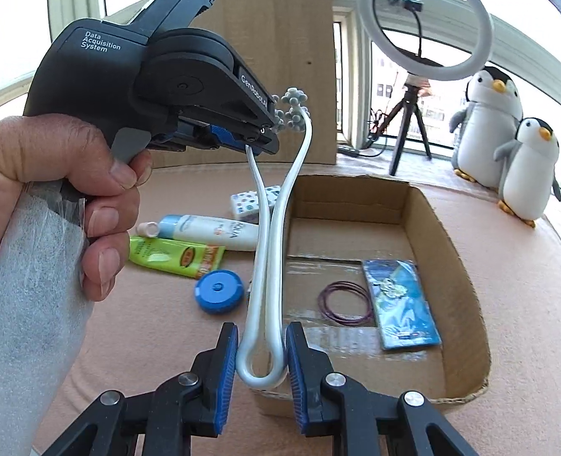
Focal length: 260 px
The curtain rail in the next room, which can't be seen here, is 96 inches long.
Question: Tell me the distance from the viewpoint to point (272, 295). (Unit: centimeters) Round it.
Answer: 11

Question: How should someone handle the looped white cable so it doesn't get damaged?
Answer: Gently, without kinking or yanking it

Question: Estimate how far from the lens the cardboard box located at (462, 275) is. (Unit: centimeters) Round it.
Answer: 18

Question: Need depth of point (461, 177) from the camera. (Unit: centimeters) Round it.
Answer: 49

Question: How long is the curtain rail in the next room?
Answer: 96 inches

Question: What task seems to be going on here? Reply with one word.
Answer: Sorting

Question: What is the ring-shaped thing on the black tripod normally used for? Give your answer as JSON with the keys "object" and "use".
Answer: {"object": "ring light", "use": "lighting a subject evenly for photos or videos"}

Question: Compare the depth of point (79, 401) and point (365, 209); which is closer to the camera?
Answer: point (79, 401)

